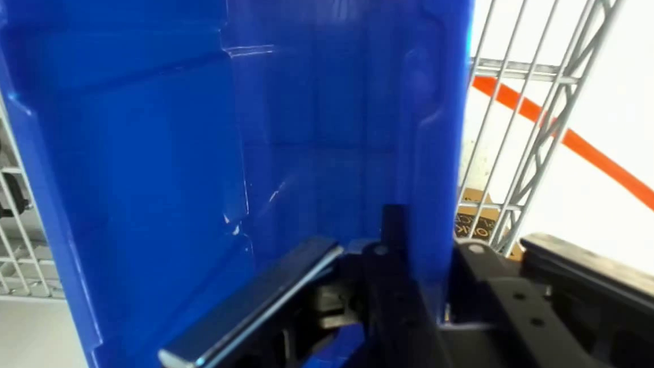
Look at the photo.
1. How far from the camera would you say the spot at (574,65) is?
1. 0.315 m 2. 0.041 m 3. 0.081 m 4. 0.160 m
1.
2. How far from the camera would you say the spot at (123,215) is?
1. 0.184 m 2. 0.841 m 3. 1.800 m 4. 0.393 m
1.
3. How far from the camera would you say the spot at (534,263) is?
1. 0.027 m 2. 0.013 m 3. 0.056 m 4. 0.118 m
4.
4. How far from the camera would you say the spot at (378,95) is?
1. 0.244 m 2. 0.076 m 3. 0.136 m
1.
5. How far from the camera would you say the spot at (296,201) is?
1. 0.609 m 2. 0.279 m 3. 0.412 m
2.
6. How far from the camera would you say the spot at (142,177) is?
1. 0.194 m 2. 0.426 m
1.
